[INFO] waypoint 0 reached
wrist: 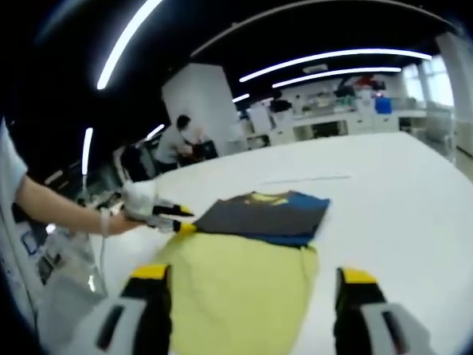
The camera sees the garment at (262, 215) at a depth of 370 millimeters.
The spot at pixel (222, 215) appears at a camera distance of 440 millimeters.
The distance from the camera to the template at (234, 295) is 196 millimeters.
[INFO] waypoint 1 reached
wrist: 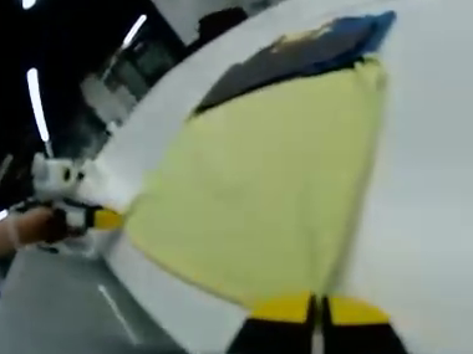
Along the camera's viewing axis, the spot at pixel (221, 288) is 163 millimeters out.
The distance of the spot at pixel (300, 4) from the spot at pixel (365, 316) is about 891 millimeters.
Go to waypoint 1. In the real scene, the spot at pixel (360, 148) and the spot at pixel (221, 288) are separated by 132 millimeters, point to point.
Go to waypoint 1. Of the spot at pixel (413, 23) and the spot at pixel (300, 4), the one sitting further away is the spot at pixel (300, 4).
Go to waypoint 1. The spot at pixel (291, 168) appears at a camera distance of 191 millimeters.
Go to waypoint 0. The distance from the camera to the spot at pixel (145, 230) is 516 millimeters.
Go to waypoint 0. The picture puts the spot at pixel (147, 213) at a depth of 314 millimeters.
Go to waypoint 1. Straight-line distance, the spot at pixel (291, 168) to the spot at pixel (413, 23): 242 millimeters.
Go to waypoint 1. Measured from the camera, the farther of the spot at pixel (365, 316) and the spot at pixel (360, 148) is the spot at pixel (360, 148).
